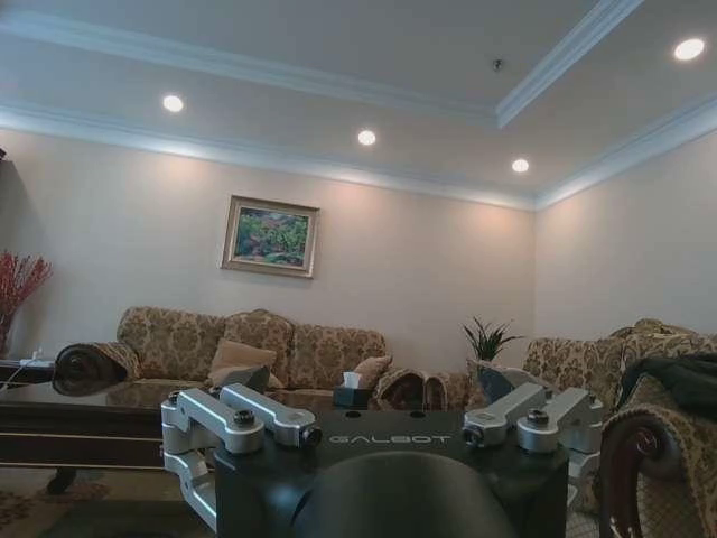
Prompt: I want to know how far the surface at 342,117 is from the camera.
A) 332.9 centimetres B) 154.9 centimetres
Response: A

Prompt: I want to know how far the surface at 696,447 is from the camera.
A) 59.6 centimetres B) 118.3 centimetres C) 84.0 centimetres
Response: B

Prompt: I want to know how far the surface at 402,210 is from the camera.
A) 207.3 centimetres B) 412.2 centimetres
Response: B

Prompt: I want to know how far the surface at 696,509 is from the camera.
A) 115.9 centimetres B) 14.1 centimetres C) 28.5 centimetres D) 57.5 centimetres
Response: A

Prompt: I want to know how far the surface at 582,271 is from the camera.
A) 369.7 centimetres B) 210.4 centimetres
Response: A

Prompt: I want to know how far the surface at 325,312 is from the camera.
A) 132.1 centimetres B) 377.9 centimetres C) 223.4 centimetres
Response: B

